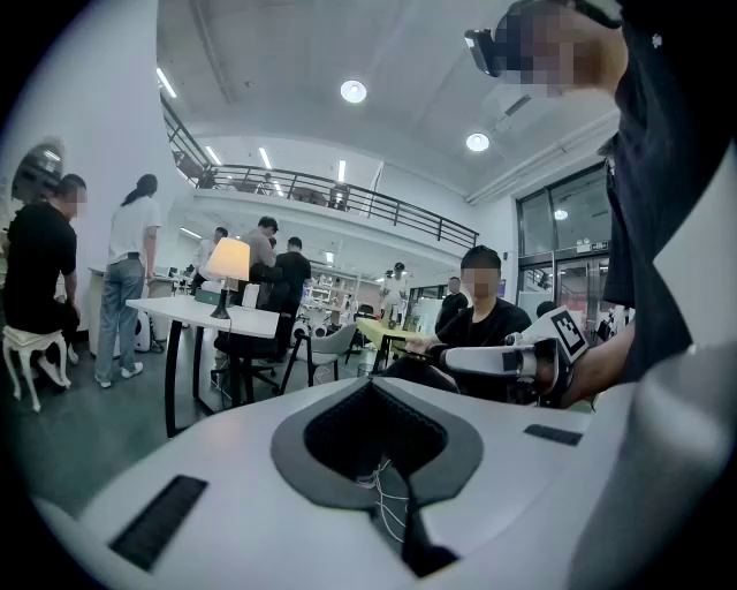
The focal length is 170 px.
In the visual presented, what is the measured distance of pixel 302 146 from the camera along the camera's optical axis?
3640 mm

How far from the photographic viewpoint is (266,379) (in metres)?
1.323

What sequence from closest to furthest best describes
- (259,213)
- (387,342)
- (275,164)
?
(387,342), (259,213), (275,164)

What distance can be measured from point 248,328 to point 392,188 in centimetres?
453.9

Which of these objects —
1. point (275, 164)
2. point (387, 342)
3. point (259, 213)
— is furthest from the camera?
point (275, 164)

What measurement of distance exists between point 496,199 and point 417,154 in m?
2.413

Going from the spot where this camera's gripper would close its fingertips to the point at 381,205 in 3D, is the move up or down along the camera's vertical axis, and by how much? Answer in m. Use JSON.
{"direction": "up", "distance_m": 2.213}

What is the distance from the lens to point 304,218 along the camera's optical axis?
343.4cm

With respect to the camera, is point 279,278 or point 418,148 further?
point 418,148

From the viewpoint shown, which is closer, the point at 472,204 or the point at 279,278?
the point at 279,278

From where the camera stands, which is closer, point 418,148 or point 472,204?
point 418,148

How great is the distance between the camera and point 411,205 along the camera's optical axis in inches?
156.81

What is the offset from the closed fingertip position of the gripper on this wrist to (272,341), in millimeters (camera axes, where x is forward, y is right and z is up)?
(1302, -859, -357)

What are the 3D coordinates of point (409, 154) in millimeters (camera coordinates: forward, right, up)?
(3700, 1061, 3618)

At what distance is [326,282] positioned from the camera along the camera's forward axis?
376.3 centimetres

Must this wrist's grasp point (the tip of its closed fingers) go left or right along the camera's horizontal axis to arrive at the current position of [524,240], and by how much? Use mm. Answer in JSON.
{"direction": "right", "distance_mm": 3663}

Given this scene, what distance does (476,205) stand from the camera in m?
4.411

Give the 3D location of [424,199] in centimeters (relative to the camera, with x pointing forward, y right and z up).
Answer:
(412.8, 147.9, 252.0)

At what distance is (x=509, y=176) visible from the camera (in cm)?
291.7

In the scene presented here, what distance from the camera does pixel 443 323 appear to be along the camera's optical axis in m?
2.642

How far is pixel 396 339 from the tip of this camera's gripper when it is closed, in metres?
1.422

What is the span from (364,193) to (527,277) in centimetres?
430.0

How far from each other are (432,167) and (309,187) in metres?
3.241

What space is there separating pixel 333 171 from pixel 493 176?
4258mm

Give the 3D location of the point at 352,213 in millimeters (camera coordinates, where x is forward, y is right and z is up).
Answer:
(3577, -328, 1785)

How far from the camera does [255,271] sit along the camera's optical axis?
5.044 feet

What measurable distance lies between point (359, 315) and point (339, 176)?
388.1 cm
